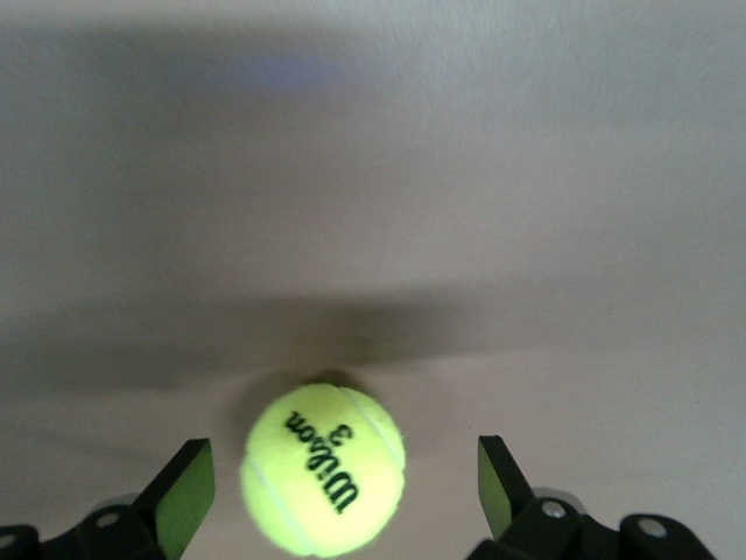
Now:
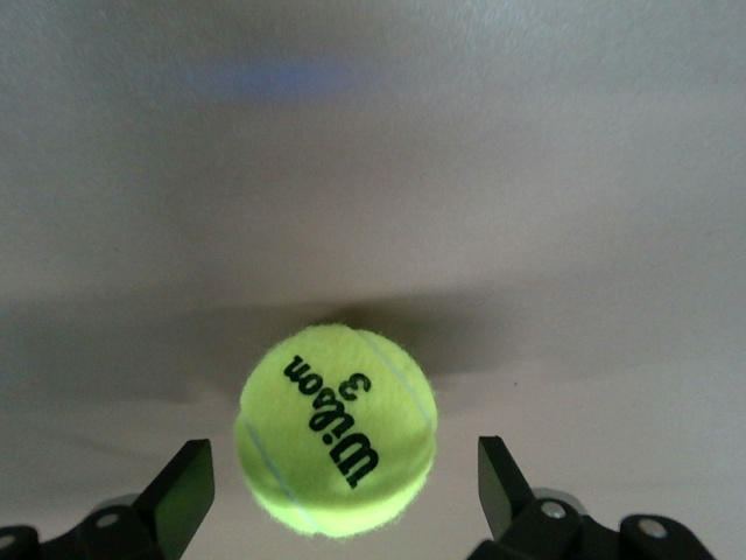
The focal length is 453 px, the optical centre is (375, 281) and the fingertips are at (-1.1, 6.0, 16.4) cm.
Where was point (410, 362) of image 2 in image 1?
[383, 413]
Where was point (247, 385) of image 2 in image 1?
[254, 433]
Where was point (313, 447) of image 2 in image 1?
[309, 484]
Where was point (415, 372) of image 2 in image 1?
[387, 422]
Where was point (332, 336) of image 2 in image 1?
[322, 395]
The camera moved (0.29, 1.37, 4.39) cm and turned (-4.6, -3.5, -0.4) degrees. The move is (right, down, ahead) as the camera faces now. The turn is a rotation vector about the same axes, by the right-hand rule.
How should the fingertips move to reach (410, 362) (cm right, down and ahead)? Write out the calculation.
Match in image 1: (383, 413)
Lens distortion: small
Corrected for the turn = (383, 413) rotated by (4.6, 3.5, 0.4) degrees = (410, 375)
Disparity in y = 375 - 362 = 13 px
Pixels from centre = 375 - 281 = 94 px
Depth = (focal length * move down - pixels from centre * move ahead) / disparity = (453 * 1.37 - 94 * 4.39) / 13 = (620.61 - 412.66) / 13 = 207.95 / 13 = 16.0 cm
Right of the camera = (x - centre x) * depth / focal length = (410 - 375) * 16.0 / 453 = 1.2 cm
Down from the camera = (y - centre y) * depth / focal length = (362 - 281) * 16.0 / 453 = 2.9 cm
From the fingertips = (right, down, depth) - fingertips = (1.2, 2.9, 16.0) - (-1.1, 6.0, 16.4) = (2.3, -3.1, -0.4) cm
Between the fingers? no
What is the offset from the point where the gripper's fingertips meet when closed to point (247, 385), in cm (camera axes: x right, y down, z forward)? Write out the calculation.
Match in image 1: (254, 433)
Lens distortion: small
Corrected for the turn = (254, 433) rotated by (4.6, 3.5, 0.4) degrees = (285, 391)
Disparity in x = 285 - 247 = 38 px
Pixels from centre = 285 - 375 = -90 px
Depth = (focal length * move right - pixels from centre * move ahead) / disparity = (453 * 0.29 - (-90) * 4.39) / 38 = (131.37 - (-395.1)) / 38 = 526.47 / 38 = 13.9 cm
Right of the camera = (x - centre x) * depth / focal length = (247 - 375) * 13.9 / 453 = -3.9 cm
Down from the camera = (y - centre y) * depth / focal length = (385 - 281) * 13.9 / 453 = 3.2 cm
From the fingertips = (right, down, depth) - fingertips = (-3.9, 3.2, 13.9) - (-1.1, 6.0, 16.4) = (-2.8, -2.8, -2.5) cm
Between the fingers? no
